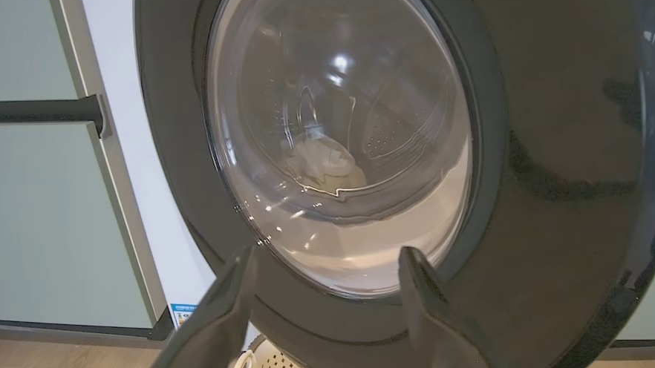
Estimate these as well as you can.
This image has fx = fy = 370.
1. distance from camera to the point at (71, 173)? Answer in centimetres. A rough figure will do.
50 centimetres.
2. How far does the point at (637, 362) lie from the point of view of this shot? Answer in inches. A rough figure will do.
26 inches.
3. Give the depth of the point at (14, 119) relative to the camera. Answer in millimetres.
474 millimetres.
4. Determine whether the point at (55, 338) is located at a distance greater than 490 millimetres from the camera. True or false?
True.
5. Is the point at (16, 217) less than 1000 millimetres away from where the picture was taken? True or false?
True.
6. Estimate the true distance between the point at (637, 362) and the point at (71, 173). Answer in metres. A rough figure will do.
1.03 metres.
